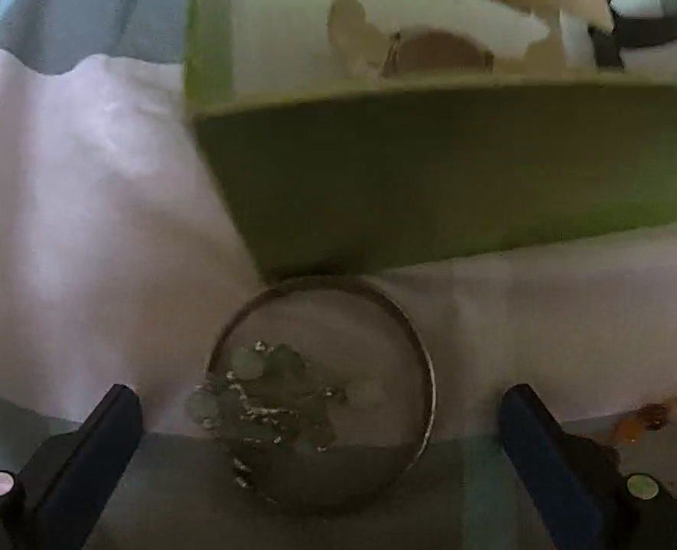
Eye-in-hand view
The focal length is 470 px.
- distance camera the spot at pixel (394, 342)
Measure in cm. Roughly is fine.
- 12 cm
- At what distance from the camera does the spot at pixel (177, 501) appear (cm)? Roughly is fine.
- 10 cm
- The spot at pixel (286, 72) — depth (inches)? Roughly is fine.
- 6 in
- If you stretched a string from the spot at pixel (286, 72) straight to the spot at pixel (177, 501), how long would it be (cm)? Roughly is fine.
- 13 cm
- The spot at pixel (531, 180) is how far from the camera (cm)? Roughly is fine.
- 9 cm
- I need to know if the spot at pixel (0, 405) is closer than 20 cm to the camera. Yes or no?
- yes
